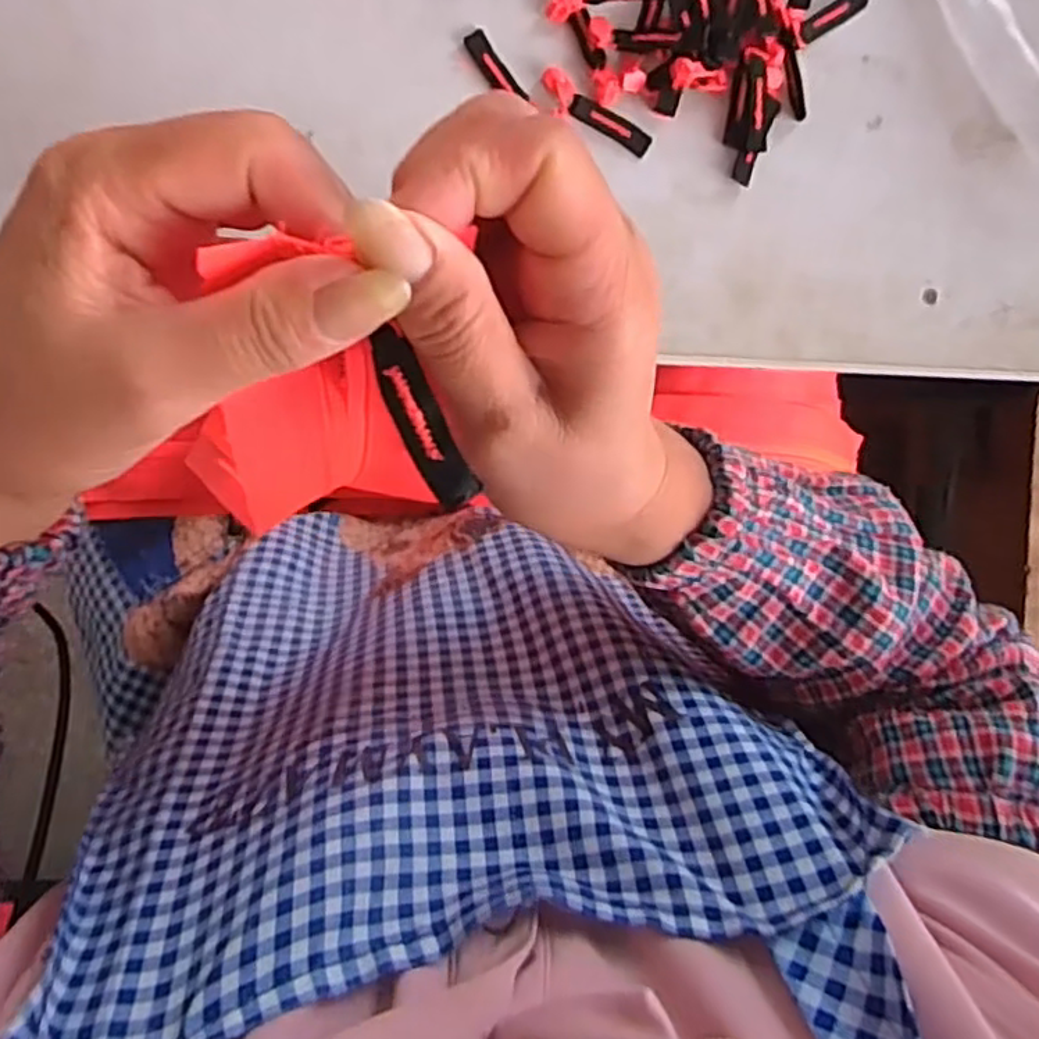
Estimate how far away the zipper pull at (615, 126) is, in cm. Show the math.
Opposite edges: (571, 100), (648, 148)
Physical span ≈ 4.9 cm
Span in pixels = √((648 - 571)² + (148 - 100)²) = 91 px
Focal length ≈ 810 px
Distance = focal length · physical span / span in pixels = 810 · 4.9 / 91 = 43.6 cm
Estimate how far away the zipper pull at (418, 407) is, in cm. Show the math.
Opposite edges: (375, 332), (463, 506)
Physical span ≈ 4.7 cm
Span in pixels = √((463 - 375)² + (506 - 332)²) = 195 px
Distance = focal length · physical span / span in pixels = 810 · 4.7 / 195 = 19.5 cm
